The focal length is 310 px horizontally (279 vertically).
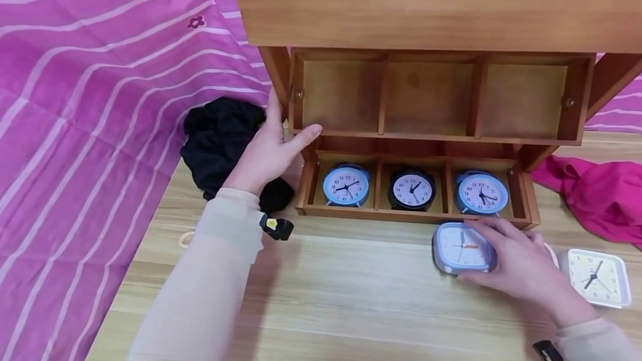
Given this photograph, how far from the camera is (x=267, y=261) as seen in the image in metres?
0.568

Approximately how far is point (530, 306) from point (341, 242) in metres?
0.337

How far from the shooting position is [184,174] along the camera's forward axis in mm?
670

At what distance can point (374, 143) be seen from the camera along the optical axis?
63.0 cm

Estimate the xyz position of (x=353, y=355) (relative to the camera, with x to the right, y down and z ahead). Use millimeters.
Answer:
(51, 295, 471)

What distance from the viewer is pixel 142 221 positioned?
0.632m

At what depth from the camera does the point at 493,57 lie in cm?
37.0

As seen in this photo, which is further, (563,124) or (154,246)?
(154,246)

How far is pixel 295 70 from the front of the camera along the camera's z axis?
435mm

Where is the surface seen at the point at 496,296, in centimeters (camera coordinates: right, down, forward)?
(29.2, 21.4, 48.7)

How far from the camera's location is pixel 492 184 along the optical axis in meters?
0.541

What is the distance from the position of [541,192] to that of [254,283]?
0.571 m

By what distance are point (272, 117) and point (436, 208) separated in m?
0.351

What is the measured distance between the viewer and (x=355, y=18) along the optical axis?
0.267 m

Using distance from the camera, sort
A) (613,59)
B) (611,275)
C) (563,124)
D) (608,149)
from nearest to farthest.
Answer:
(613,59), (563,124), (611,275), (608,149)

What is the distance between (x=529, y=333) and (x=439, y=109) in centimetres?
40.9

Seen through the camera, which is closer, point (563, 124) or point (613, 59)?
point (613, 59)

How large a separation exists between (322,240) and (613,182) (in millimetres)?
491

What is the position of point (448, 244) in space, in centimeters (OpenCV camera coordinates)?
(21.3, 11.9, 49.6)

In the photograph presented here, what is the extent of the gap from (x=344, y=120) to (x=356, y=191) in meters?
0.167

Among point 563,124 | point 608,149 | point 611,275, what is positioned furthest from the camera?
point 608,149

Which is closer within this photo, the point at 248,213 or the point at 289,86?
the point at 248,213

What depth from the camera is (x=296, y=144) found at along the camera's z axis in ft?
1.391
